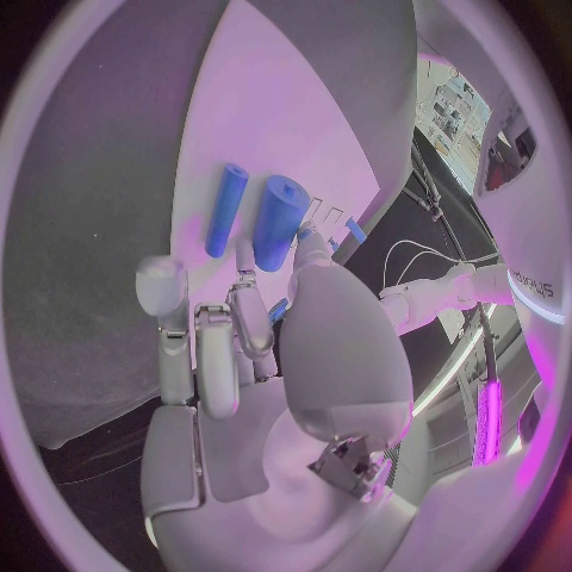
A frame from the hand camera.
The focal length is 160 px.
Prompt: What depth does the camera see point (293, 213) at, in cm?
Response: 10.3 cm

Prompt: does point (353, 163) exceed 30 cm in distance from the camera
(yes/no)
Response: no

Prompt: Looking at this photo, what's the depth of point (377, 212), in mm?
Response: 468 mm

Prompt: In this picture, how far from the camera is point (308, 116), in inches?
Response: 3.3 in

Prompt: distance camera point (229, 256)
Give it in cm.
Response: 13.9 cm

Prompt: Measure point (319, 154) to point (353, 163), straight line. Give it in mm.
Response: 73 mm

